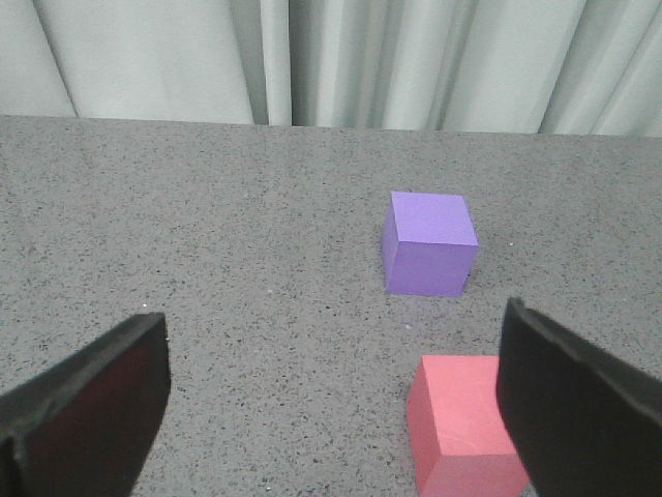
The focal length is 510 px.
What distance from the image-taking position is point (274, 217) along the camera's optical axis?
0.475 meters

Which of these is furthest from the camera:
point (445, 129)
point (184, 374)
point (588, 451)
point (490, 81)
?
point (445, 129)

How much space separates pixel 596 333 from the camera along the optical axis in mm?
400

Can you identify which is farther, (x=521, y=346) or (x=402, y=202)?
(x=402, y=202)

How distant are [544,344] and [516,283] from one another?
0.367 metres

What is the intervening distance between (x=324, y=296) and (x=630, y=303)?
0.839ft

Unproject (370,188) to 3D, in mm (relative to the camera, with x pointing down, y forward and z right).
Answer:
(-37, 519, 40)

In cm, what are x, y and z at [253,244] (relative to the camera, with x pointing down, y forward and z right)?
(1.7, 44.6, -6.9)

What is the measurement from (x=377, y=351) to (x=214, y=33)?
1.206 feet

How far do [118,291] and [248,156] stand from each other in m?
0.208

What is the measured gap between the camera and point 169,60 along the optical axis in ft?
1.794

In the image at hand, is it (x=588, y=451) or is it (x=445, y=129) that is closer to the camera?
(x=588, y=451)

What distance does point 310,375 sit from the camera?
354 mm

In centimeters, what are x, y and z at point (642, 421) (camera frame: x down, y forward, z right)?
(2.6, 6.7, 4.1)

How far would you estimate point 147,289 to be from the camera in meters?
0.400

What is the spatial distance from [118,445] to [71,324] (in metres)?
0.330

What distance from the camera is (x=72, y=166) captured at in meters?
0.510

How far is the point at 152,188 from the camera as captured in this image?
0.494 m

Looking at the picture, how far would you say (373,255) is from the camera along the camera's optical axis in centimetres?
44.6

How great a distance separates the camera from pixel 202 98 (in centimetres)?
57.6

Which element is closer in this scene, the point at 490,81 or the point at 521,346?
the point at 521,346

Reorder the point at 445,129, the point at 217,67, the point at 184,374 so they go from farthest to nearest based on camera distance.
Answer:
1. the point at 445,129
2. the point at 217,67
3. the point at 184,374

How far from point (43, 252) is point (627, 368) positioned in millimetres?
445
